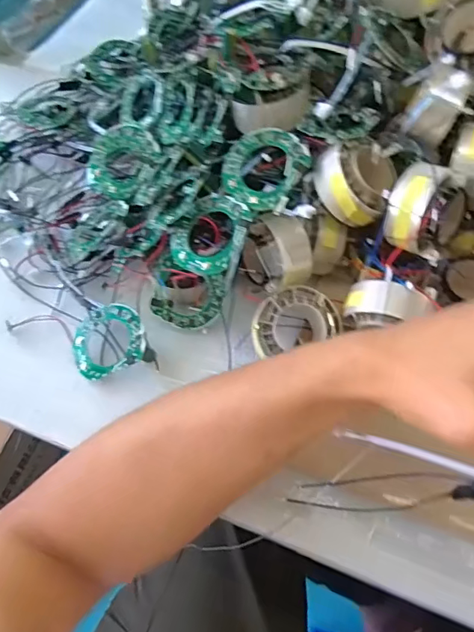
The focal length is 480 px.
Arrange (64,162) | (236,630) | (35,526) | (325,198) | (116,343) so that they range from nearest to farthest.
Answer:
(35,526), (325,198), (116,343), (236,630), (64,162)

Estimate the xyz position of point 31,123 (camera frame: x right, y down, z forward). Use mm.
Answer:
(-214, -201, 502)

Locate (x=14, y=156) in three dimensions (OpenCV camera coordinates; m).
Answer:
(-0.234, -0.168, 0.505)

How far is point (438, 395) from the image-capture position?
0.736 feet

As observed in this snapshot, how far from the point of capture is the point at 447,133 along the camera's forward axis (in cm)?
38.0

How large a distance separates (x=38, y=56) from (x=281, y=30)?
39.7cm

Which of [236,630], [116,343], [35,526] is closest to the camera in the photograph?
[35,526]

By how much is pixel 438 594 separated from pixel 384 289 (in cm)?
21.8

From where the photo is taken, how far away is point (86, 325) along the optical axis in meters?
0.406

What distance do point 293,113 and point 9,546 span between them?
1.225 ft

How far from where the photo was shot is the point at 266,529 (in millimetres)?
342

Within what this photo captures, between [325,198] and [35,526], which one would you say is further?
[325,198]

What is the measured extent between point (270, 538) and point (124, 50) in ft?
1.784

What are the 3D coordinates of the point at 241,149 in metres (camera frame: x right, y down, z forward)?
(0.004, -0.133, 0.384)

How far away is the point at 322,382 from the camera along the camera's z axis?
258 millimetres

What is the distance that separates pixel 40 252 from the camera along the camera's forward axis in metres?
0.458

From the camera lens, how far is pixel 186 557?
48.2 cm

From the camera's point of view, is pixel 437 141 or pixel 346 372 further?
pixel 437 141

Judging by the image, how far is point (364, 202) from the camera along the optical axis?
0.356 meters

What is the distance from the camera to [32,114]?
51.3cm

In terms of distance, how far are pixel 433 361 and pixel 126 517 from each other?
0.639 ft

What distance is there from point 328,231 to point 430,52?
0.180 metres

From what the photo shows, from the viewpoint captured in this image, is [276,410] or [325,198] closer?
[276,410]
